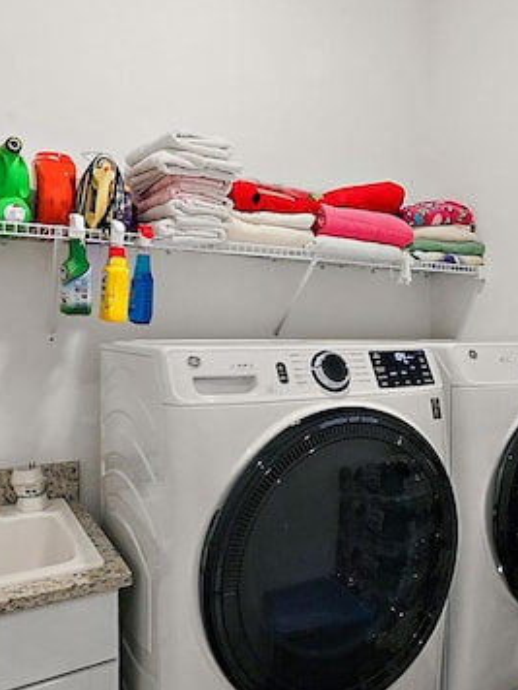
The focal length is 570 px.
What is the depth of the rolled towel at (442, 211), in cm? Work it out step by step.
Edges: (400, 213), (473, 213)
Physical span ≈ 29.6 cm
Span in pixels = 473 − 400 = 73 px
Depth = focal length × physical span / span in pixels = 570 × 29.6 / 73 = 231.1 cm
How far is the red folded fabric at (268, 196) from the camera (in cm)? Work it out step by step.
Edges: (229, 193), (319, 208)
Physical span ≈ 29.3 cm
Span in pixels = √((319 − 229)² + (208 − 193)²) = 91 px
Depth = focal length × physical span / span in pixels = 570 × 29.3 / 91 = 183.5 cm
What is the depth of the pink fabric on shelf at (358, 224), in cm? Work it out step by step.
Edges: (316, 219), (414, 234)
Physical span ≈ 34.5 cm
Span in pixels = √((414 − 316)² + (234 − 219)²) = 99 px
Depth = focal length × physical span / span in pixels = 570 × 34.5 / 99 = 198.6 cm
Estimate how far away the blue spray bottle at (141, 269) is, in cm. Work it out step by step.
Edges: (147, 224), (140, 325)
Physical span ≈ 28.6 cm
Span in pixels = √((147 − 140)² + (325 − 224)²) = 101 px
Depth = focal length × physical span / span in pixels = 570 × 28.6 / 101 = 161.4 cm
